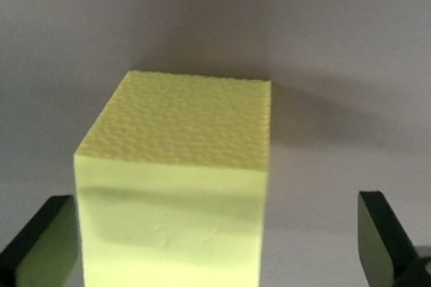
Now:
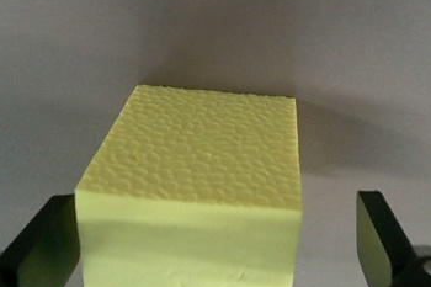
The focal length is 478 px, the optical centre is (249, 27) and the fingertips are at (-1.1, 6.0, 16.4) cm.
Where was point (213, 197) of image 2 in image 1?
[191, 160]
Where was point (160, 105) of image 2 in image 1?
[149, 87]
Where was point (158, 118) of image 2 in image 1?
[147, 98]
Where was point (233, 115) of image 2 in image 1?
[213, 95]
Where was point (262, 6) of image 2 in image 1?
out of view
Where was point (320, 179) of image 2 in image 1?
[297, 153]
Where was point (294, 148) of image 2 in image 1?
[266, 122]
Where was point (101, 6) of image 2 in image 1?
out of view
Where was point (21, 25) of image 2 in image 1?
[24, 16]
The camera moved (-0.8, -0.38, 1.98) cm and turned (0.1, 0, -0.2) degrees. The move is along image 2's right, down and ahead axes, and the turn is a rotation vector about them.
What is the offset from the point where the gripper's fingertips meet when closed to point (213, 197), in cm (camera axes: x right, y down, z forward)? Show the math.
Match in image 1: (191, 160)
Lens distortion: small
With the camera's turn undone = (191, 160) rotated by (-0.1, 0, 0.2) degrees = (191, 161)
Disparity in y = 161 − 197 = -36 px
Pixels from centre = 161 − 27 = 134 px
Depth = (focal length × move down − pixels from centre × move ahead) ÷ disparity = (478 × (-0.38) − 134 × 1.98) ÷ (-36) = (-181.64 − 265.32) ÷ (-36) = -446.96 ÷ (-36) = 12.4 cm
Right of the camera = (x − centre x) × depth ÷ focal length = (213 − 249) × 12.4 ÷ 478 = -0.9 cm
Down from the camera = (y − centre y) × depth ÷ focal length = (197 − 27) × 12.4 ÷ 478 = 4.4 cm
Offset = (right, down, depth) − fingertips = (-0.9, 4.4, 12.4) − (-1.1, 6.0, 16.4) = (0.2, -1.6, -4.0) cm
Between the fingers? no
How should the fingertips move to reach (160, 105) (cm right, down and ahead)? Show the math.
Match in image 1: (149, 87)
Lens distortion: small
With the camera's turn undone = (149, 87) rotated by (-0.1, 0, 0.2) degrees = (149, 87)
Disparity in y = 87 − 105 = -18 px
Pixels from centre = 87 − 27 = 60 px
Depth = (focal length × move down − pixels from centre × move ahead) ÷ disparity = (478 × (-0.38) − 60 × 1.98) ÷ (-18) = (-181.64 − 118.8) ÷ (-18) = -300.44 ÷ (-18) = 16.7 cm
Right of the camera = (x − centre x) × depth ÷ focal length = (160 − 249) × 16.7 ÷ 478 = -3.1 cm
Down from the camera = (y − centre y) × depth ÷ focal length = (105 − 27) × 16.7 ÷ 478 = 2.7 cm
Offset = (right, down, depth) − fingertips = (-3.1, 2.7, 16.7) − (-1.1, 6.0, 16.4) = (-2.0, -3.3, 0.3) cm
Between the fingers? no
